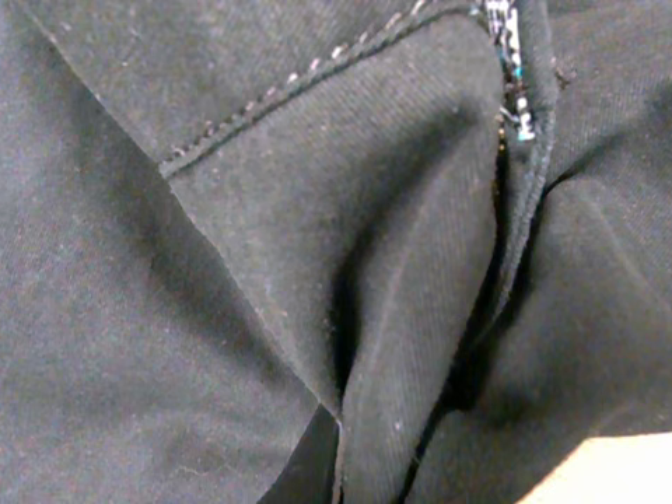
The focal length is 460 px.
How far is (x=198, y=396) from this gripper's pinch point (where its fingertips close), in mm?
43

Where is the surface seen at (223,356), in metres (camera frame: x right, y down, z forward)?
(-0.026, 0.024, 0.107)

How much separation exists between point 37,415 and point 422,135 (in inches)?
4.23

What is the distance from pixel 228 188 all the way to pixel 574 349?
0.080 meters

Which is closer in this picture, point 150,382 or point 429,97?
point 429,97

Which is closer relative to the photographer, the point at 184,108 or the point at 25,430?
the point at 184,108

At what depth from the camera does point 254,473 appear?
10.8 cm

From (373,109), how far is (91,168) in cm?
7.1

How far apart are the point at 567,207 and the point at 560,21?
1.67 inches

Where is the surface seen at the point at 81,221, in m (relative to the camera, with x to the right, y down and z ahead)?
(-0.058, -0.007, 0.109)

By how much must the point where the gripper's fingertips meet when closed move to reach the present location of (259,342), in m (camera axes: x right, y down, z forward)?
(-0.025, -0.013, 0.011)

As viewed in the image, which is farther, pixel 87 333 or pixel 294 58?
pixel 87 333

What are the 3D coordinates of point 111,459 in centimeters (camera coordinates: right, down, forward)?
(-5.3, 5.0, 11.2)

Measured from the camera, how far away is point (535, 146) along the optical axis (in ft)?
0.283

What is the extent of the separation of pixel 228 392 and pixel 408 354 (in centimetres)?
4.8

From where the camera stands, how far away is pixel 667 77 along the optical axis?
96 mm

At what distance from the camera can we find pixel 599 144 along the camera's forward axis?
9.8 centimetres

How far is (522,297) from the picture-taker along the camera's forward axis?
0.323 feet

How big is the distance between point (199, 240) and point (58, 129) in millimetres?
42

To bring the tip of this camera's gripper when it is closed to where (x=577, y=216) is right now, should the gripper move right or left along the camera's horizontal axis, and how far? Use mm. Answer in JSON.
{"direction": "right", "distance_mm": 45}

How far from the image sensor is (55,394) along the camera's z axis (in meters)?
0.110

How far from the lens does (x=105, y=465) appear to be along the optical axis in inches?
4.43

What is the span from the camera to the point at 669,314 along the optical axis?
9.5 cm

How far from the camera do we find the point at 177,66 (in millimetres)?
82
